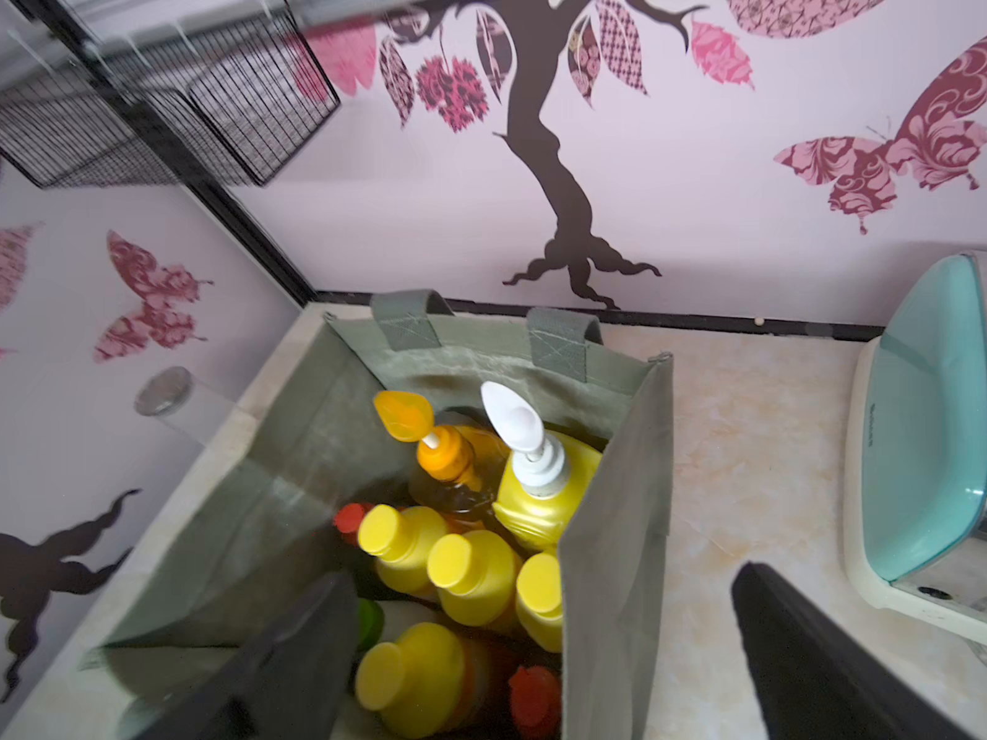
**Question:** tcp to the dish soap near 551,468 along the approach axis, how far
A) 26.0 cm B) 14.1 cm C) 7.6 cm
**Answer:** B

**Question:** How far sideways must you move the gripper to be aligned with the dish soap near 551,468?
**Answer:** 0.1 cm right

**Question:** Advance the TCP 9.4 cm along its approach direction: would it remain short of the red cap near 534,684?
A) No B) Yes
**Answer:** A

**Question:** Which way should you move, and how far in each direction, so you point directly at the red cap near 534,684?
A) 0.8 cm left; 17.0 cm up B) 0.8 cm left; 17.0 cm down
**Answer:** B

